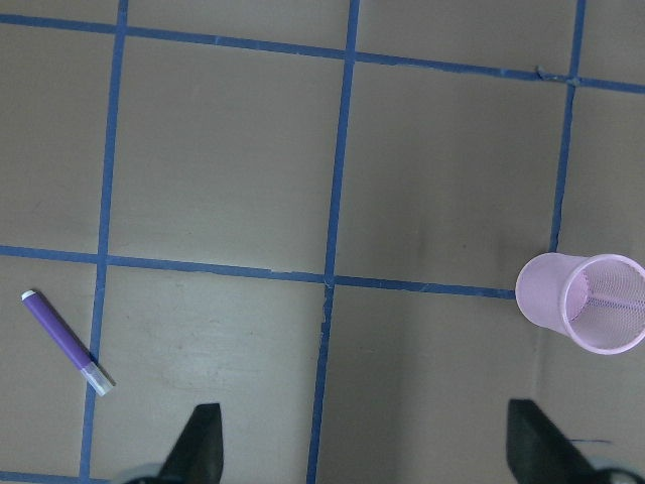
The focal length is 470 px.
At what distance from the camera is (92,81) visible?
48.7 cm

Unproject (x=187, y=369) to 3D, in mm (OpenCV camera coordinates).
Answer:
(-147, 134, 500)

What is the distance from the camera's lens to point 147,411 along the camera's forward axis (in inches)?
19.66

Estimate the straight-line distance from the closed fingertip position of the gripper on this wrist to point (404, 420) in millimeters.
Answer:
384

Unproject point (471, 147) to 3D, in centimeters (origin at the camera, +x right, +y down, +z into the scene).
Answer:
(15.8, -10.4, 50.7)

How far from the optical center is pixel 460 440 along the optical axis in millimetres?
515

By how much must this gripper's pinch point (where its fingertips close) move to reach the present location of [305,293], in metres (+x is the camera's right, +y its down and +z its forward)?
(-0.033, -0.003, 0.343)

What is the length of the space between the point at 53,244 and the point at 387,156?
14.38 inches

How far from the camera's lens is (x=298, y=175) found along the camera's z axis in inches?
19.68

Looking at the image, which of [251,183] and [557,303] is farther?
[251,183]

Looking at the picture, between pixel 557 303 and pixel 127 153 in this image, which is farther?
pixel 127 153

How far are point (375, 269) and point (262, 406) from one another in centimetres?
19.2

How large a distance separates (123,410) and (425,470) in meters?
0.334

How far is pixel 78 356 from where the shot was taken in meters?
0.490

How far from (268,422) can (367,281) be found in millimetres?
186

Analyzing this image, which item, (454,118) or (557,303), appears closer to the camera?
(557,303)

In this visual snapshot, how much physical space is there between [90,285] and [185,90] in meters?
0.230

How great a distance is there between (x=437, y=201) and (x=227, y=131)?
0.238 m

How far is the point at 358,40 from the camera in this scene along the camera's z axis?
0.499m

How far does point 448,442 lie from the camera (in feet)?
1.688

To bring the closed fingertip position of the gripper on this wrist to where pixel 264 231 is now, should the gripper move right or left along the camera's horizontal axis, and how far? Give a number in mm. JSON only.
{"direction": "left", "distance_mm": 77}

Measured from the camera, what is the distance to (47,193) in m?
0.489

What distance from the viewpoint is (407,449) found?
0.513m

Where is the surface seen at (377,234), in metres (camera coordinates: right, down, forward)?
(0.056, -0.010, 0.505)

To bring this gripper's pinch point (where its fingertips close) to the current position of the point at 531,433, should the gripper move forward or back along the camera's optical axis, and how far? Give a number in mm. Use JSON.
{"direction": "back", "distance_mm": 32}
